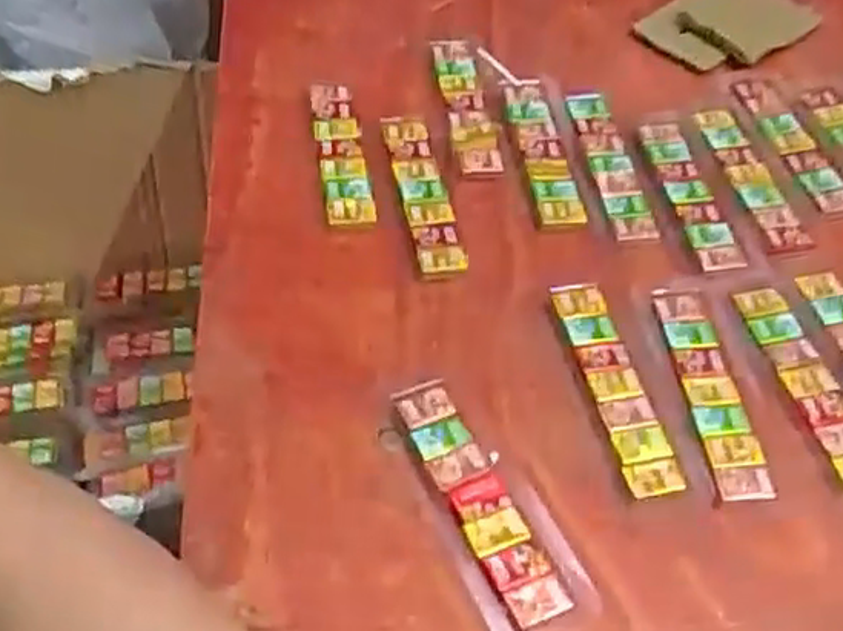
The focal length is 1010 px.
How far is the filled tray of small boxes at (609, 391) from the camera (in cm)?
48.1
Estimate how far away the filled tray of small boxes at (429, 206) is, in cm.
55.4
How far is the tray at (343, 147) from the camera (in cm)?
56.9
